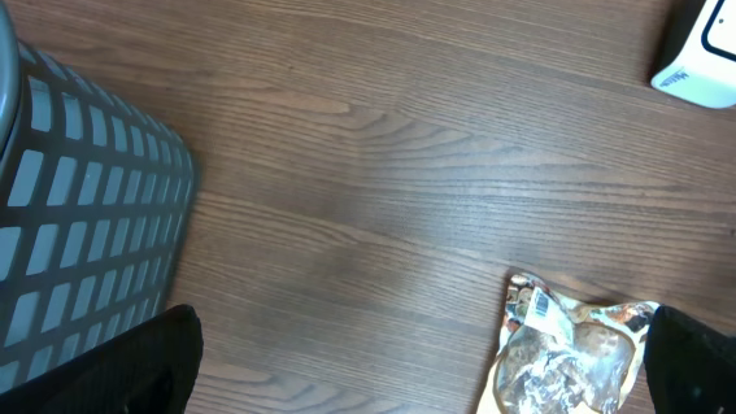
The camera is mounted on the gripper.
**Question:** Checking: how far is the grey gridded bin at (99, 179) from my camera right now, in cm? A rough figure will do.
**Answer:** ~25cm

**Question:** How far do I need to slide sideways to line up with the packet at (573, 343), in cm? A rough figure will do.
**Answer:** right 16cm

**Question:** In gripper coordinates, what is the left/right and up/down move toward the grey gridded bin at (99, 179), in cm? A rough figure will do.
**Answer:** left 19cm, down 4cm

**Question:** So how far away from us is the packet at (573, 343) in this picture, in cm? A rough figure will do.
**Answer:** ~44cm

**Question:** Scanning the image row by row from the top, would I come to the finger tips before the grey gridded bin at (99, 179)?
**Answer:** no

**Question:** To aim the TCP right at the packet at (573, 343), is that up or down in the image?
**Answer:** down

